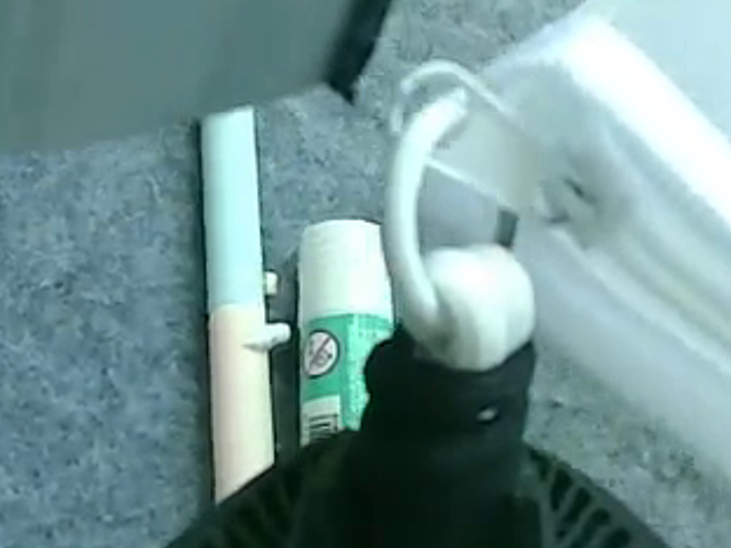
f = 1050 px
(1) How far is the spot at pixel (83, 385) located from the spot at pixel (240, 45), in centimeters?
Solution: 16.1
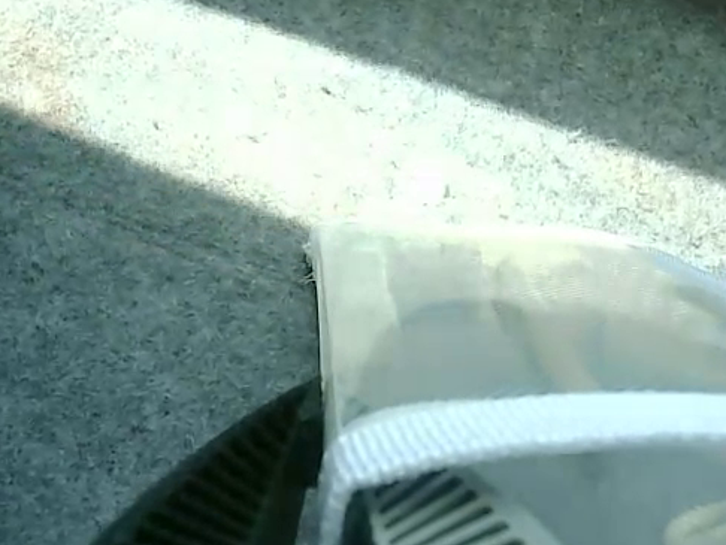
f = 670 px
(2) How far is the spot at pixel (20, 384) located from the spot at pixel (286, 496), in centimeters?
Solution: 20.5
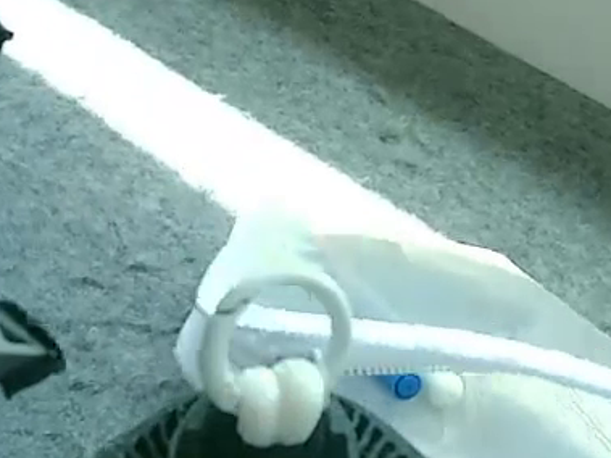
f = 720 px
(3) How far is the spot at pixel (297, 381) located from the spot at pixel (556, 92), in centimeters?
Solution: 41.4
